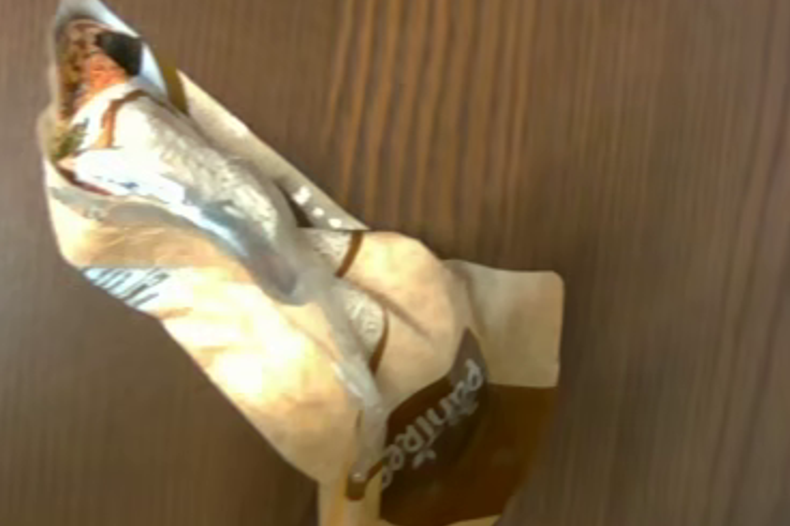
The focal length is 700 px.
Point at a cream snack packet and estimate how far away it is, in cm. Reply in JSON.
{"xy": [376, 346], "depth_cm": 20.9}
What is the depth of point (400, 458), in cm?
23.2
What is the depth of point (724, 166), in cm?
30.2
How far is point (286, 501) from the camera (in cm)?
25.7
